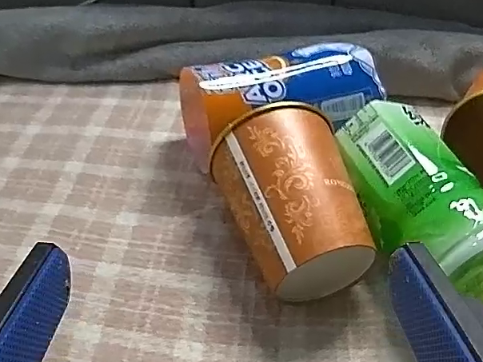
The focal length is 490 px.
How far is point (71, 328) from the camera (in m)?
0.215
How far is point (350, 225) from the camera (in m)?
0.211
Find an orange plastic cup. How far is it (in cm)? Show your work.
Position in the image: (277, 165)
Edge pixels: (252, 111), (337, 291)
Size in the image = √((337 - 252)² + (291 - 111)²) = 199 px
Actual size ≈ 9.9 cm
Distance from the camera = focal length · actual size / size in the image = 490 · 9.9 / 199 = 24.4 cm
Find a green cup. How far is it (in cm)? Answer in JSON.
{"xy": [419, 193], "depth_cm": 21.9}
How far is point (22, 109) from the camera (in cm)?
36.5
